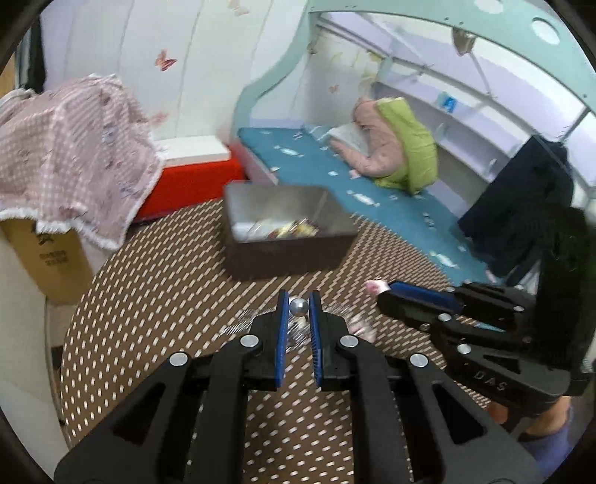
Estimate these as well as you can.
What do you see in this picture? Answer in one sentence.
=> Your black gripper with blue-edged tips is over a round brown dotted table with an open dark box on it, while a second gripper reaches in from the right and a bed with pillows stands behind.
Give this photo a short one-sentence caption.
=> A gripper holds a small shiny ball above a brown table with white dots.
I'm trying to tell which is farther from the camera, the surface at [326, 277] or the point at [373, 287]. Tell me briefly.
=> Looks like the surface at [326, 277].
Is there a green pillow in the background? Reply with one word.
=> Yes
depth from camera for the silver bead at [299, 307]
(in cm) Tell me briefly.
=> It's 12.4 cm away.
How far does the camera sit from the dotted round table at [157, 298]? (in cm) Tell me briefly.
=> I'd say 19.5 cm.
